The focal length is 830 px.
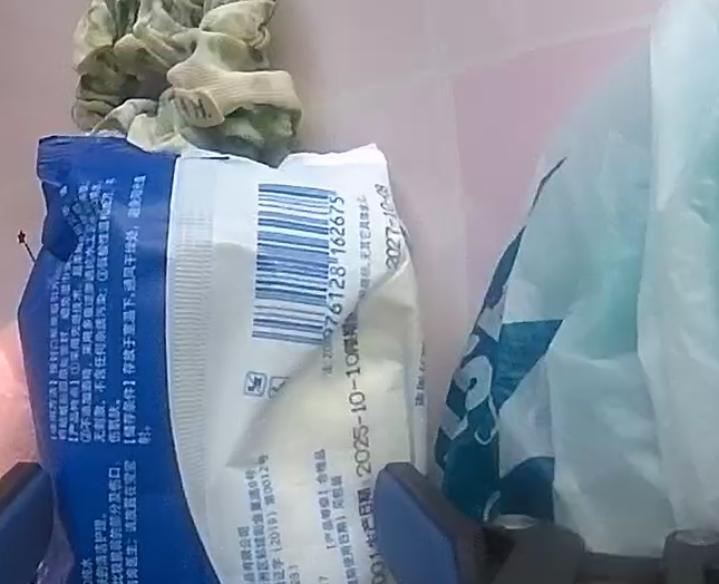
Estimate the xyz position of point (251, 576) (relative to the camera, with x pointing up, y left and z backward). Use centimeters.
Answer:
(-4.8, 1.7, -13.5)

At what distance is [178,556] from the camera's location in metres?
0.13

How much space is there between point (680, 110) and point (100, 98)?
0.16m

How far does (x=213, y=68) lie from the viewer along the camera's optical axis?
0.19m

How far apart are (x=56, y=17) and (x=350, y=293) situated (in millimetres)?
192

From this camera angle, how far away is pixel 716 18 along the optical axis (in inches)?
4.89

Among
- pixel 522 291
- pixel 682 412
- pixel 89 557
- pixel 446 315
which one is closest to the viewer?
pixel 682 412

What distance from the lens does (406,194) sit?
7.96 inches

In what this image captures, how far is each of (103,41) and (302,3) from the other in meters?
0.06

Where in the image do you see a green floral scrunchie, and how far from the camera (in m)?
(187, 54), 0.203 m

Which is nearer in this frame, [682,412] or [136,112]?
[682,412]

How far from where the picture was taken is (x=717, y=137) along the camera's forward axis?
114 millimetres

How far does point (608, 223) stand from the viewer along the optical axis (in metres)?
0.14

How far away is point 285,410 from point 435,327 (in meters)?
0.07

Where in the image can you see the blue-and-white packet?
(232, 410)

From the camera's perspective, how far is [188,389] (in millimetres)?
137

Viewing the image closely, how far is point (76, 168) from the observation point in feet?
0.48

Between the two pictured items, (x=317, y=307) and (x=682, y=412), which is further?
(x=317, y=307)

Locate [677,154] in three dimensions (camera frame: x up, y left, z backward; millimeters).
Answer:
(20, -49, -119)
